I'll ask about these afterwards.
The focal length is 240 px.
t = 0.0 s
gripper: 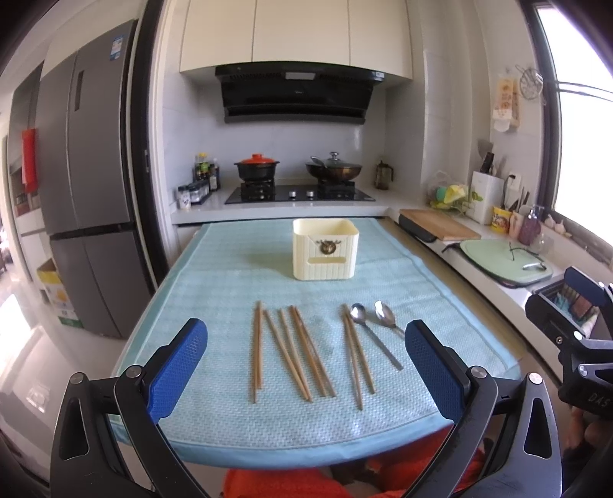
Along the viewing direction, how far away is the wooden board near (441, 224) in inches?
~30.8 in
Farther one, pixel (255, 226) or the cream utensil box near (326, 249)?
pixel (255, 226)
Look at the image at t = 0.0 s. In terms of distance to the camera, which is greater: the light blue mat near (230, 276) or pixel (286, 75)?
pixel (286, 75)
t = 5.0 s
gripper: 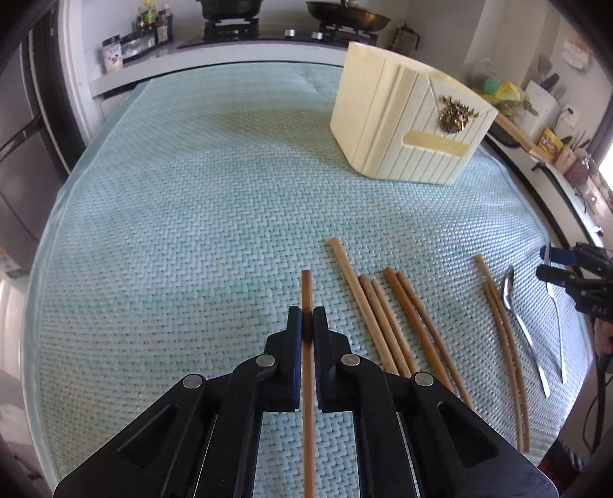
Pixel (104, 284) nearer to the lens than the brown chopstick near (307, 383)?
no
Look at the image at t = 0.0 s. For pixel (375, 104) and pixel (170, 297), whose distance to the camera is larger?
pixel (375, 104)
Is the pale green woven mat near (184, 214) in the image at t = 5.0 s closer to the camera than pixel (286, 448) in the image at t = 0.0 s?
yes
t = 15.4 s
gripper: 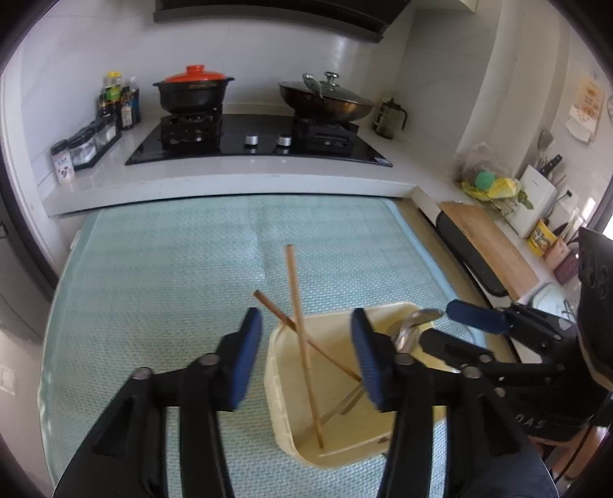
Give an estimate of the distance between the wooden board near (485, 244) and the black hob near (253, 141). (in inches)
~24.4 in
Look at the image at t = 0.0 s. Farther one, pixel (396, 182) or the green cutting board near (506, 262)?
pixel (396, 182)
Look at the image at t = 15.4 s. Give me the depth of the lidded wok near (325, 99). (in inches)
~21.1 in
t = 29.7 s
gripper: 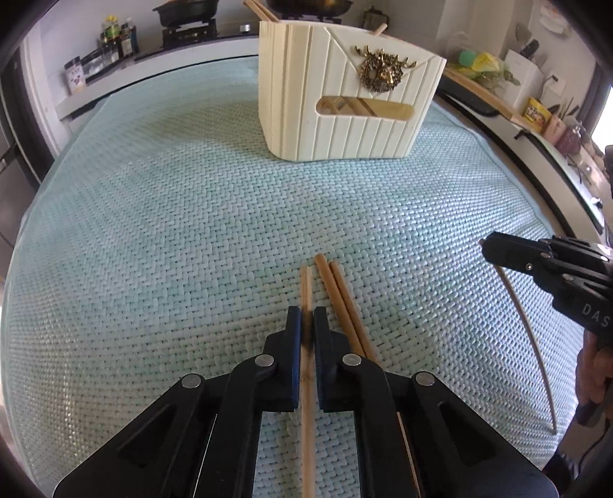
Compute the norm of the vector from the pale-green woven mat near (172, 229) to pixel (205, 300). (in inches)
~2.5 in
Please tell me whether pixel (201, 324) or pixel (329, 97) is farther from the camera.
pixel (329, 97)
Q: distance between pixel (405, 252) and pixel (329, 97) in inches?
~5.1 in
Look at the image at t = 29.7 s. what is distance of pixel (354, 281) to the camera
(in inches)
~5.7 in
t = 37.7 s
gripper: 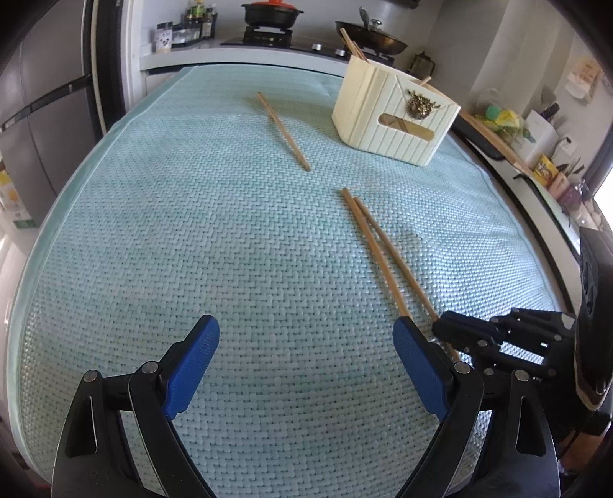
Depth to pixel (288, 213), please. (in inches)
~8.1 in
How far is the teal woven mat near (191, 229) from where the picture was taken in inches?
~6.9 in
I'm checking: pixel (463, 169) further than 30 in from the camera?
no
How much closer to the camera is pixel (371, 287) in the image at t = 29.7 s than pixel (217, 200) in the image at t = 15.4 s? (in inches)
12.6 in
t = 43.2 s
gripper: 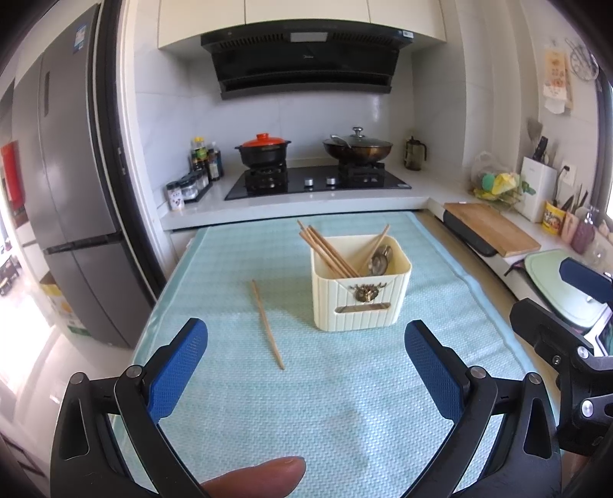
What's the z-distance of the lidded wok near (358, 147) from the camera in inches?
~33.3 in
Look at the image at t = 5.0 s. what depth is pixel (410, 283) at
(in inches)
~6.7 in
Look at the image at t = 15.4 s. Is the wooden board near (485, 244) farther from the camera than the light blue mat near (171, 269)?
yes
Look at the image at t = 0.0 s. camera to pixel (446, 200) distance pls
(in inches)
~38.4 in
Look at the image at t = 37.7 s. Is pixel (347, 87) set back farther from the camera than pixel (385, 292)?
yes
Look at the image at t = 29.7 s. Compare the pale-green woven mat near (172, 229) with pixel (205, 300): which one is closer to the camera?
pixel (205, 300)
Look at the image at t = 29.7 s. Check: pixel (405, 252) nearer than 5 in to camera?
no
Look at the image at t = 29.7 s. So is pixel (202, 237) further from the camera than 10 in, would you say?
no
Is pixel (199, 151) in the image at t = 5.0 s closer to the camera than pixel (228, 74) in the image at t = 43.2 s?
yes
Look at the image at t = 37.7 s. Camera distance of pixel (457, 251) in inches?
~9.2 in
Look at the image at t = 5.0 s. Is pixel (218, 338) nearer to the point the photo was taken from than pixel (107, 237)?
yes
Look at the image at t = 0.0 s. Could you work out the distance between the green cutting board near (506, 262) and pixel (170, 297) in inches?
~37.1 in
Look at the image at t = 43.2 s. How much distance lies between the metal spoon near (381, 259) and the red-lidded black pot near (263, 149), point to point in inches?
~27.4 in
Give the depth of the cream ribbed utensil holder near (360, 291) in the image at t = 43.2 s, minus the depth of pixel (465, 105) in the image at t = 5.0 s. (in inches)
7.8 in
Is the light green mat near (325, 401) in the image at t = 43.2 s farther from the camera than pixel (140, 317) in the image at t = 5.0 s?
yes
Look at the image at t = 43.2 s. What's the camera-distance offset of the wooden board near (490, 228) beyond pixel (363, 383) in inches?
~8.5 in
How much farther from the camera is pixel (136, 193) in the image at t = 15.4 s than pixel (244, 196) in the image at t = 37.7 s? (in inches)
7.5 in
